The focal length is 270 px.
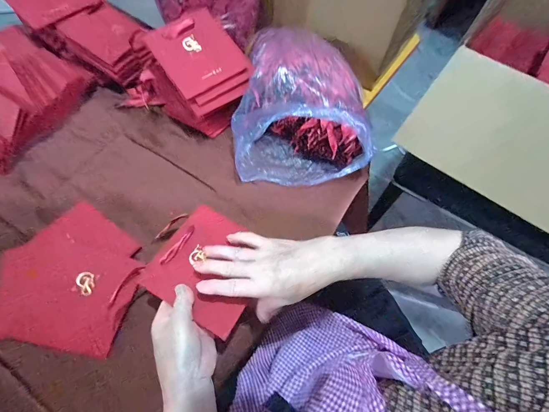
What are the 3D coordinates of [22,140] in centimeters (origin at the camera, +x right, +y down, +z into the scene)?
(-46.3, -12.0, 49.2)

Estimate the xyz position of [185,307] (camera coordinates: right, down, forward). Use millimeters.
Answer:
(-106, 121, 318)

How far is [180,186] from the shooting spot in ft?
1.673

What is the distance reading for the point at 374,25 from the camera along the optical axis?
615mm

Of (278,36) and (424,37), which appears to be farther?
(424,37)

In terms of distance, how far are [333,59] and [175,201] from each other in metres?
0.419

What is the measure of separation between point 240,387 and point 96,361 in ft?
0.738

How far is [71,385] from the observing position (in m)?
0.356

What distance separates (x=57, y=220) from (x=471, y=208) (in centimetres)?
80.6

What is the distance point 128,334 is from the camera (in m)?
0.391

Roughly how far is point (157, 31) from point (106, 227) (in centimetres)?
36.4

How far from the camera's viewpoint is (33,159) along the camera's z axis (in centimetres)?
50.5

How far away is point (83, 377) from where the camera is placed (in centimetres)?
36.0

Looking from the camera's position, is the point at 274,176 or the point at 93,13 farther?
the point at 93,13

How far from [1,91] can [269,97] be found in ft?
1.609

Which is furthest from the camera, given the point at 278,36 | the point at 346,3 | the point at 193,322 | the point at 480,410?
the point at 346,3

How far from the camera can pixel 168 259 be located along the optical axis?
0.363 metres

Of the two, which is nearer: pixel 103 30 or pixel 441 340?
pixel 441 340

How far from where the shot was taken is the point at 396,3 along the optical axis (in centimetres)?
56.2

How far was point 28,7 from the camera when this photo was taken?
556 millimetres

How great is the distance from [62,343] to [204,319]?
20.6 cm

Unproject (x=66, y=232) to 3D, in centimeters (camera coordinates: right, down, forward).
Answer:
(-34.4, 4.4, 44.1)

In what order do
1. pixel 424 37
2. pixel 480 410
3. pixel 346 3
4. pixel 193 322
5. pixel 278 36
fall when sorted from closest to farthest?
pixel 480 410 → pixel 193 322 → pixel 278 36 → pixel 346 3 → pixel 424 37
